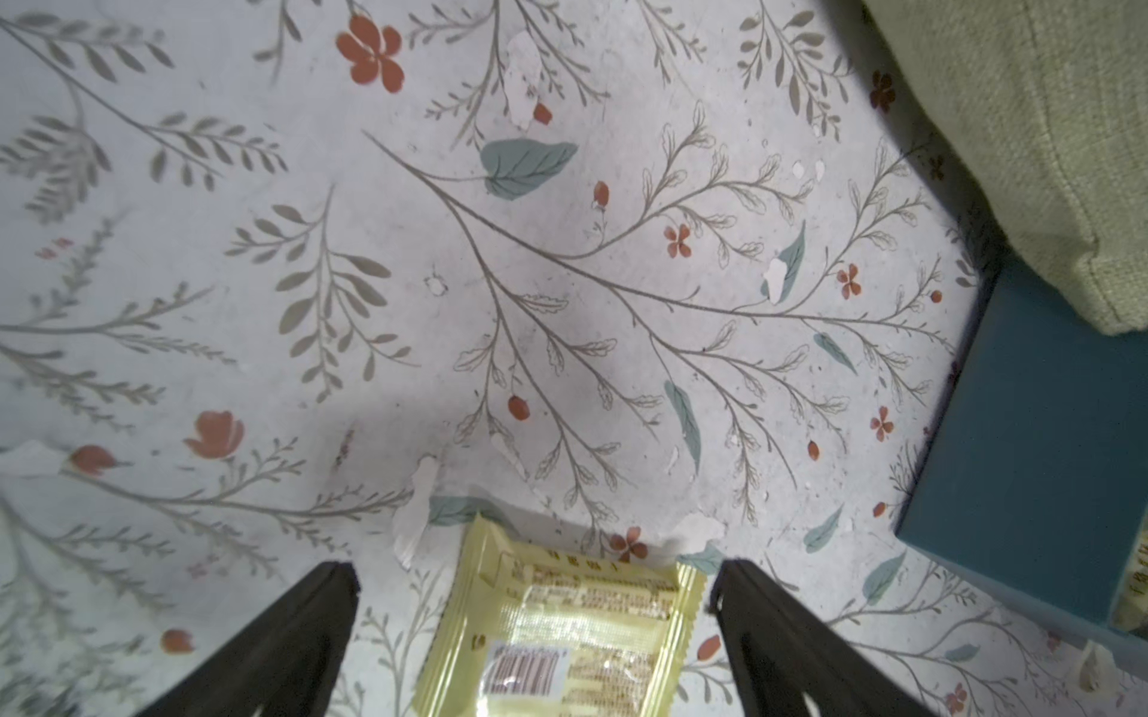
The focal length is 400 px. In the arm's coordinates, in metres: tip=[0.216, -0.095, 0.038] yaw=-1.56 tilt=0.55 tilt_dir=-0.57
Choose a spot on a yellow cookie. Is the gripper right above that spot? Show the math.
Yellow cookie: pixel (560, 634)
Spot straight below the gripper: (516, 526)
Error right in the picture ≈ 0.010 m
Error up in the picture ≈ -0.025 m
Picture right, in the arm's axes = (cos(yaw), sin(yaw)) = (cos(-1.56), sin(-1.56)) = (0.011, -1.000)
Picture up, in the arm's axes = (-sin(yaw), cos(yaw)) = (1.000, 0.011)
Move = error right · picture right + error up · picture up = 0.010 · (0.011, -1.000) + (-0.025) · (1.000, 0.011) = (-0.025, -0.010) m
Goal = tip + move = (0.216, -0.095) + (-0.025, -0.010) = (0.191, -0.105) m
Distance to move = √((-0.025)² + (-0.010)²) = 0.027 m
Lined up (within 0.02 m)? 0.027 ≥ 0.02, so no
